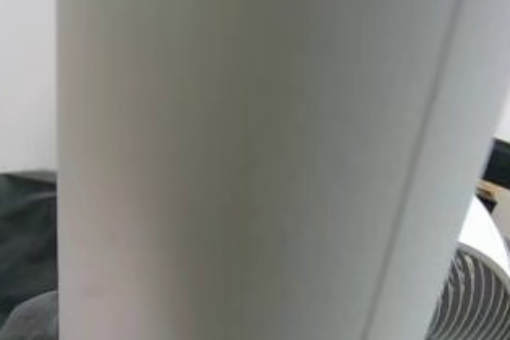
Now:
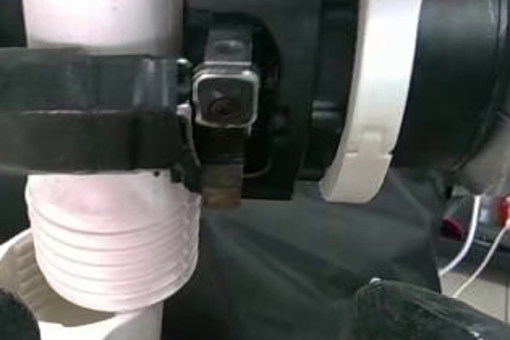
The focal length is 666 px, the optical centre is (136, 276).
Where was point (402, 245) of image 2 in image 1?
out of view
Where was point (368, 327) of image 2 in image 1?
on the gripper
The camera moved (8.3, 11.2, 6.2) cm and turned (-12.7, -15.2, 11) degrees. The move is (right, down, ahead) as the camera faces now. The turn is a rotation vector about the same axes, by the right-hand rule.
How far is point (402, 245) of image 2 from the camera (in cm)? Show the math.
Match in image 1: out of view, so can't triangulate
Depth by eye ≈ 26.8 cm
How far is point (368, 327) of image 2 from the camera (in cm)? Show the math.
Match in image 1: it moves with the camera, so can't triangulate
Depth by eye ≈ 9.1 cm
